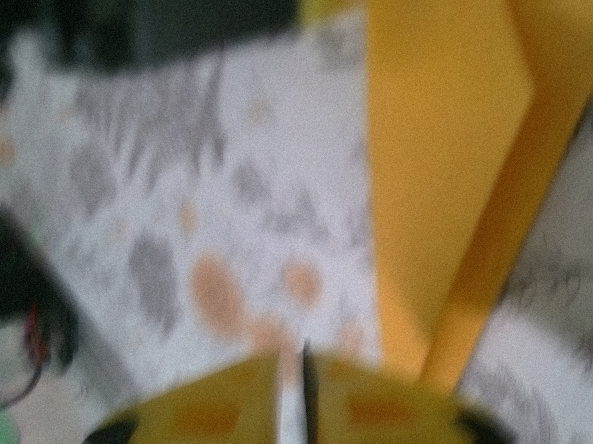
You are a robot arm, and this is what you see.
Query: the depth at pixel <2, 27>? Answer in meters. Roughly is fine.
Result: 0.08 m.
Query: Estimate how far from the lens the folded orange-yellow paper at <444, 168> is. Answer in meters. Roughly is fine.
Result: 0.11 m.
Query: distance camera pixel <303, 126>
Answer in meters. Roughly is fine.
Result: 0.14 m.
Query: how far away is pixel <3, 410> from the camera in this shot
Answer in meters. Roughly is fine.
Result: 0.65 m.
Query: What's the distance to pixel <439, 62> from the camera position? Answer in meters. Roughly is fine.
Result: 0.10 m.
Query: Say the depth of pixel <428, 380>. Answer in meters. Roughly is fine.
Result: 0.12 m.
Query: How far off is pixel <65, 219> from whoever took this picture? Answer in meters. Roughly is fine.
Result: 0.31 m.
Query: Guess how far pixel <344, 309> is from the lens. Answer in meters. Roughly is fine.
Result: 0.14 m.
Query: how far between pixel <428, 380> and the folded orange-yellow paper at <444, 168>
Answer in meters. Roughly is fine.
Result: 0.06 m.
